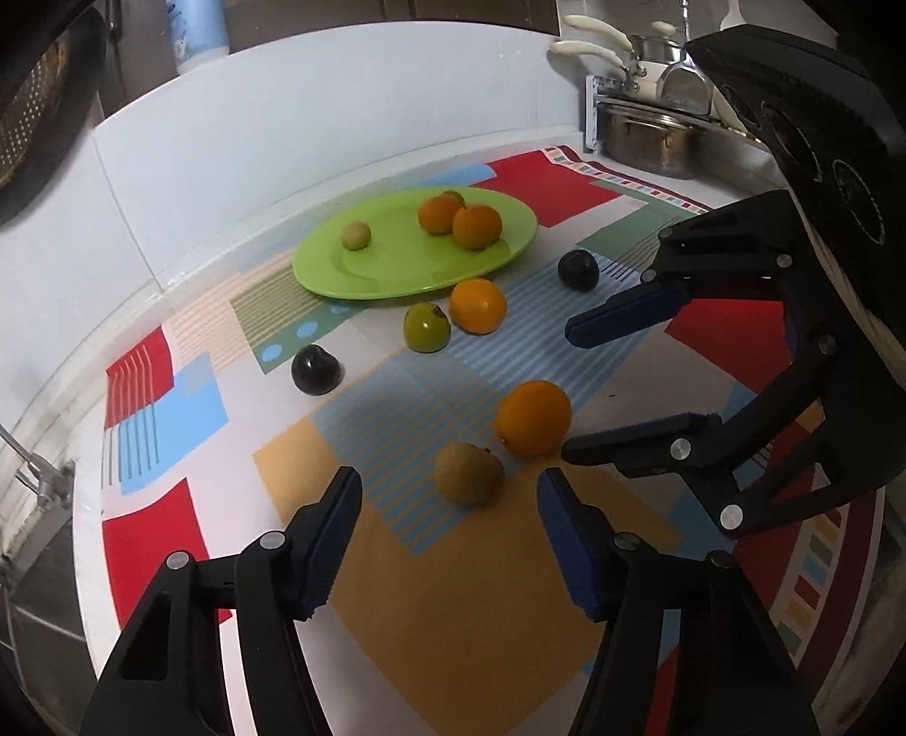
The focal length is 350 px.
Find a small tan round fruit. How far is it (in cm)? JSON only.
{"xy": [470, 476], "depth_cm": 12.9}
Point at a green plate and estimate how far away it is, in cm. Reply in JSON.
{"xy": [404, 261], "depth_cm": 27.3}
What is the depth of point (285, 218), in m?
0.307
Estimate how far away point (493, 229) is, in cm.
25.2
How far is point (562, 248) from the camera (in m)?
0.273
